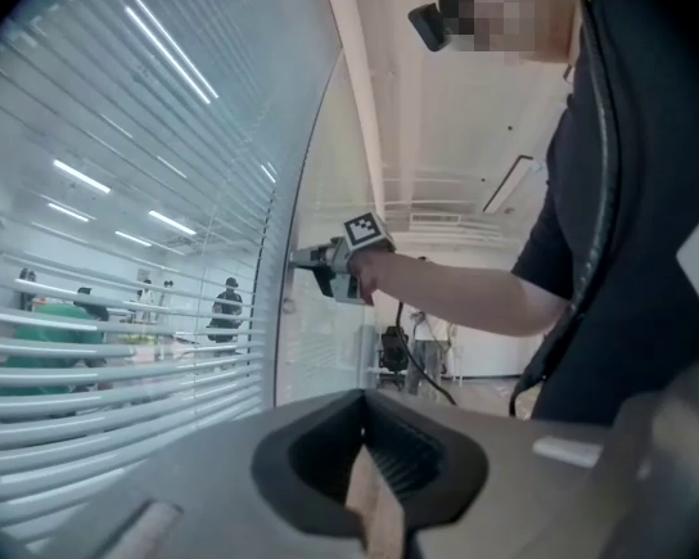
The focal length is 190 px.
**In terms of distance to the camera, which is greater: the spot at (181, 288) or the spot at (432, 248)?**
spot at (432, 248)

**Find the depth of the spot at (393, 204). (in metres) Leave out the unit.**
3.34

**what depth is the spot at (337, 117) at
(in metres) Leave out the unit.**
0.66

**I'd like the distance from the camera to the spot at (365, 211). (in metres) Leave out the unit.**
1.42

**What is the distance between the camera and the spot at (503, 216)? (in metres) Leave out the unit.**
2.72

